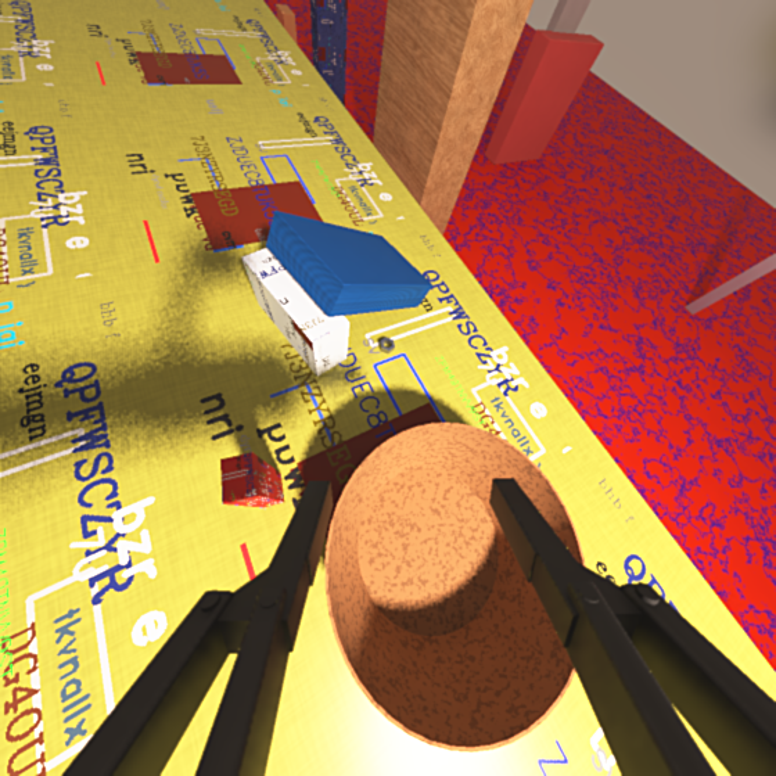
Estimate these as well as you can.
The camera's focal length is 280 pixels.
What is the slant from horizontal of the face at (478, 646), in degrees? 66
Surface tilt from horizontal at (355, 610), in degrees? 69
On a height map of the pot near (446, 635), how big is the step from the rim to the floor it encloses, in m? 0.07
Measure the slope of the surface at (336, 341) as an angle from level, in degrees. 90
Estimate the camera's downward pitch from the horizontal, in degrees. 64
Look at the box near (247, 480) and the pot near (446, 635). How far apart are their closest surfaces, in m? 0.04
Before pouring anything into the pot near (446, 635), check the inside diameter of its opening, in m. 0.17
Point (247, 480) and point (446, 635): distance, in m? 0.20
